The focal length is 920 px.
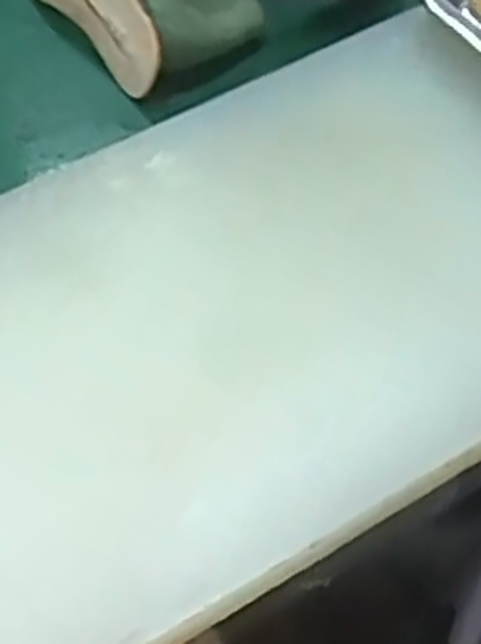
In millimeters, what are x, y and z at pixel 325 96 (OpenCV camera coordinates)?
(46, -121, 487)

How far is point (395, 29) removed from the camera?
502 mm

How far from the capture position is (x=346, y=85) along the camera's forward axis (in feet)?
1.596

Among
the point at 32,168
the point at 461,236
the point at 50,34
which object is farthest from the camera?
the point at 50,34

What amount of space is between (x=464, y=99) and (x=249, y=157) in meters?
0.116

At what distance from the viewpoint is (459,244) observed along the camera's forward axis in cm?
45.5

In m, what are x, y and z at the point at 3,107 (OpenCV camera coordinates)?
(-0.152, -0.138, 0.598)

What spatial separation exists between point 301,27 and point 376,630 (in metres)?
0.386

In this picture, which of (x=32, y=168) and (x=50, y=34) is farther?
(x=50, y=34)

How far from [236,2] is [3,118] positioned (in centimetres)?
16.6

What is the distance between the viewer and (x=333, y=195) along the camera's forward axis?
1.555 ft

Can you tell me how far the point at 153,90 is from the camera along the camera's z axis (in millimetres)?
577

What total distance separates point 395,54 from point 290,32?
0.454 ft

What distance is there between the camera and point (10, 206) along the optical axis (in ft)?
1.554

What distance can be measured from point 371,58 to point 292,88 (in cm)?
4.7

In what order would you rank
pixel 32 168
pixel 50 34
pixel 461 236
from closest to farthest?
1. pixel 461 236
2. pixel 32 168
3. pixel 50 34

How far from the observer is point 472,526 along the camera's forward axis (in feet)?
1.518

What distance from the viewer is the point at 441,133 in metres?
0.468

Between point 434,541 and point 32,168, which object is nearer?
point 434,541

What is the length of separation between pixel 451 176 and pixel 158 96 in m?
0.211

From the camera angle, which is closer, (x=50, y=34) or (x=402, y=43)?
(x=402, y=43)

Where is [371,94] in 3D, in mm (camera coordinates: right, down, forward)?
(70, -121, 484)

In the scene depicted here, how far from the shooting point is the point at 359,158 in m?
0.476
